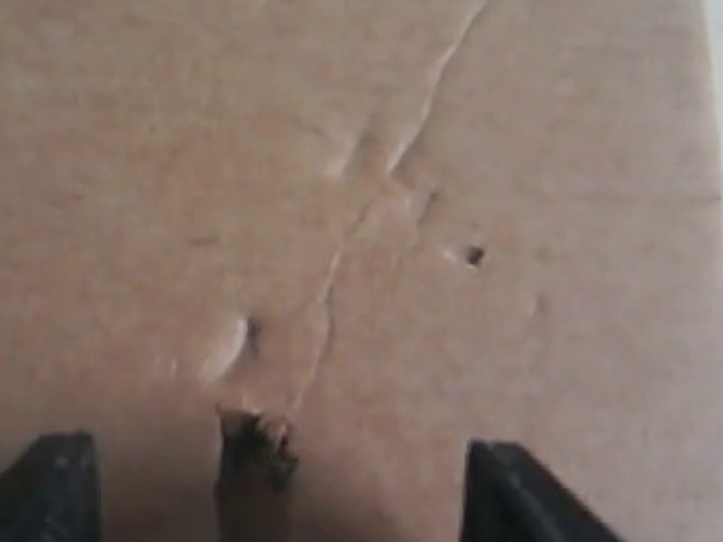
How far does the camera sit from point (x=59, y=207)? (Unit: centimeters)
13.7 centimeters.
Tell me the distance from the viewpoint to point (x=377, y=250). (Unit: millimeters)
145 millimeters.
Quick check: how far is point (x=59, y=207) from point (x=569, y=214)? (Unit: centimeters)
7.1 centimeters.
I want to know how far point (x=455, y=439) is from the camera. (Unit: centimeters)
14.0 centimeters.
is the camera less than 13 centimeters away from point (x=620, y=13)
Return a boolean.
False
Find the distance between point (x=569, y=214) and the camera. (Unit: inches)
6.0 inches.
